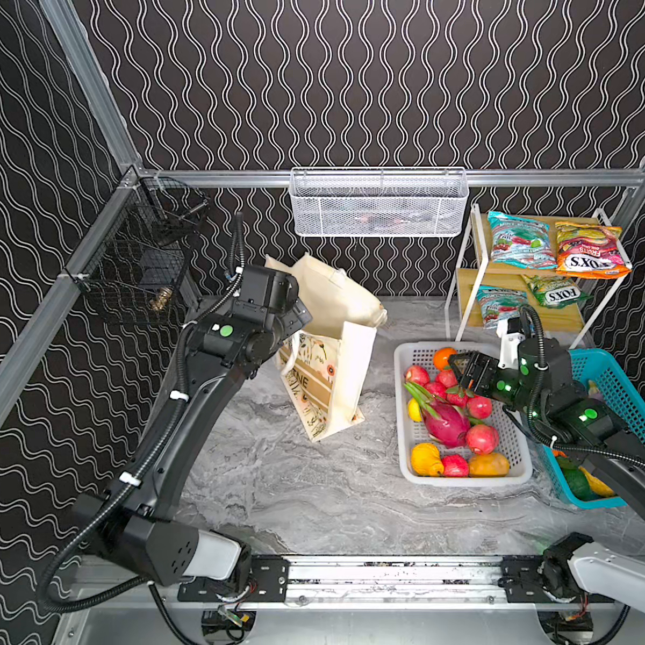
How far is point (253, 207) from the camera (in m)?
1.039
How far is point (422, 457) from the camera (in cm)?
85.3
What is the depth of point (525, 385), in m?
0.581
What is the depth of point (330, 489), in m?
0.871
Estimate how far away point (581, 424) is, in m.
0.522
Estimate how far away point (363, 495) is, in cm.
86.5
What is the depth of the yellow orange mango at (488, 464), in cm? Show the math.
Endpoints: (468, 464), (509, 464)
Physical span ≈ 8.4 cm
Apparent span = 509 − 468 = 41 px
Focal length ≈ 400 px
Distance from the camera = focal length × physical span / apparent span = 400 × 8.4 / 41 = 82.0 cm
